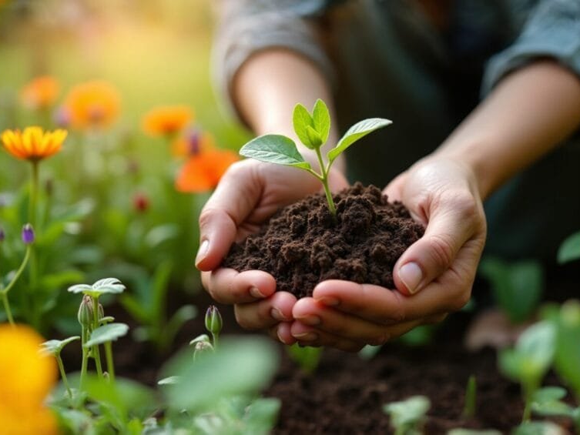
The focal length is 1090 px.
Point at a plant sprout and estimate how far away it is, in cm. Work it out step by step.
Location: (312, 140)
Edges: (241, 155), (390, 123)
Apparent size = √((390 − 241)² + (155 − 123)²) = 152 px
Actual size ≈ 8.0 cm
Distance = focal length × actual size / apparent size = 1090 × 8.0 / 152 = 57.4 cm
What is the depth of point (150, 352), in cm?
82.2
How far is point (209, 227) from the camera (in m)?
0.619
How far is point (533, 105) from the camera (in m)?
0.744
